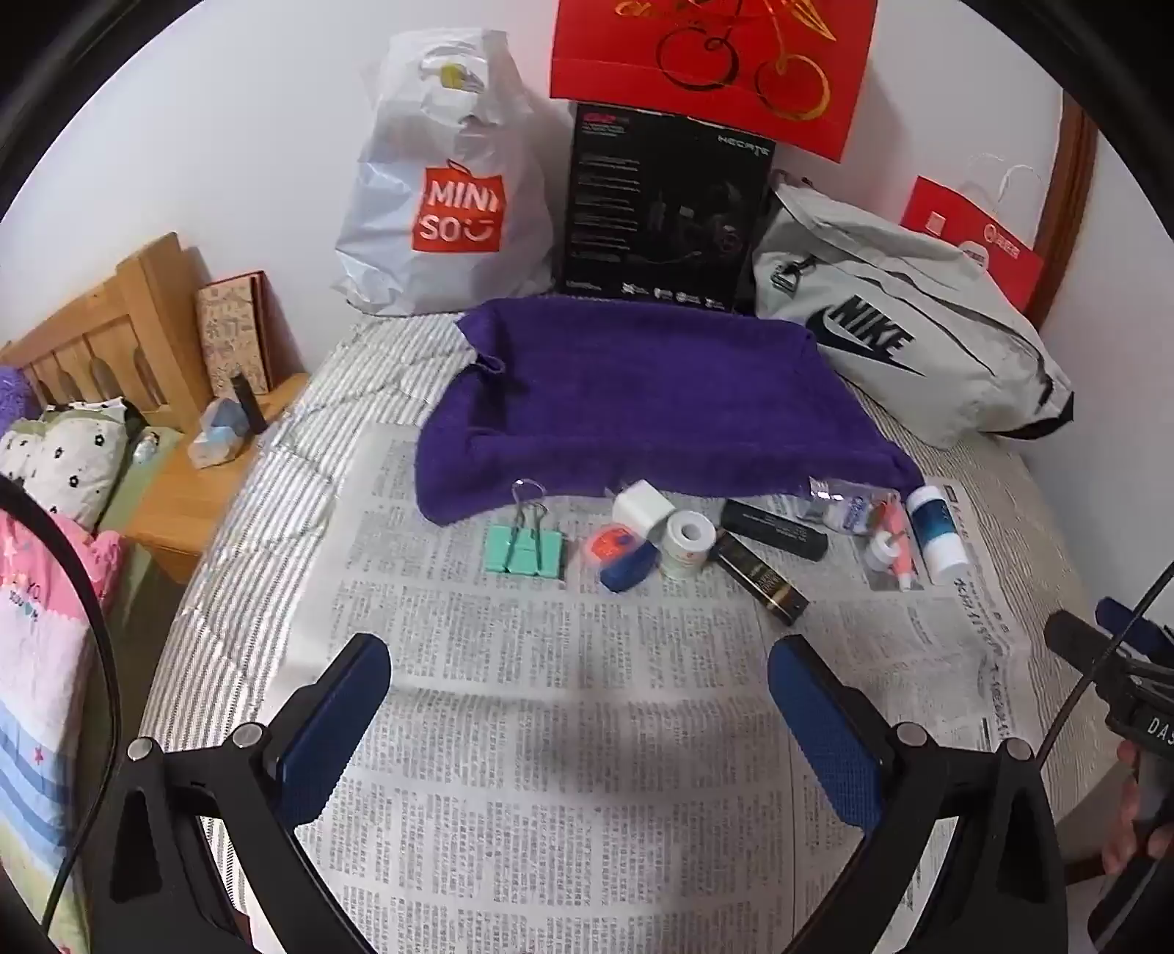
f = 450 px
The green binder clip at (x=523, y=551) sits 0.258 m from the camera.
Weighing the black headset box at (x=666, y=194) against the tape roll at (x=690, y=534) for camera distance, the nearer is the tape roll.
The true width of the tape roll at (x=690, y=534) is 0.027 m.
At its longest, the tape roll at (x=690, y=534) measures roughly 0.040 m.
